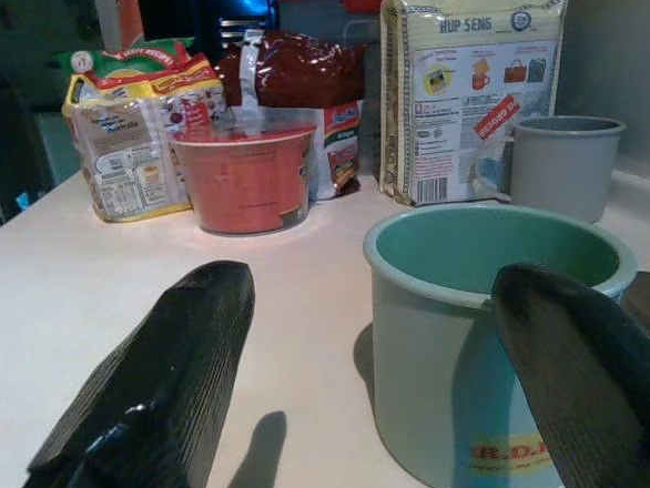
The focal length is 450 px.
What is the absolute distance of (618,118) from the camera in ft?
1.248

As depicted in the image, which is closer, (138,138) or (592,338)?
(592,338)

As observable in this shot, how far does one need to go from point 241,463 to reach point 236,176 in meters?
0.243

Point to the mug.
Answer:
(494, 337)

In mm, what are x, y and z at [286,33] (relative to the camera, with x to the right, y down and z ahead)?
(-40, -221, 463)

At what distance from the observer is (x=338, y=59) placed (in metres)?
0.444

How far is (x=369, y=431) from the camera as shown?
18.3 cm

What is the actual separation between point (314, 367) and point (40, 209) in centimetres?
43.8

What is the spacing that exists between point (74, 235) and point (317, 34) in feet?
1.087

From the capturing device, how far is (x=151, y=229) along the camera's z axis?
1.403ft

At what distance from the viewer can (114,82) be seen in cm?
43.9

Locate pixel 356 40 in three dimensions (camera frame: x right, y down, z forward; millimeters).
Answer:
(35, -228, 492)

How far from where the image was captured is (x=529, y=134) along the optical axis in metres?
0.361

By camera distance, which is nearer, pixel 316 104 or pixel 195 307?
pixel 195 307

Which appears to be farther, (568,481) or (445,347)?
(445,347)

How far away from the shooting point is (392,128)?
433 mm

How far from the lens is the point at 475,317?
0.395 ft

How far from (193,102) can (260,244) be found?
17.1 cm
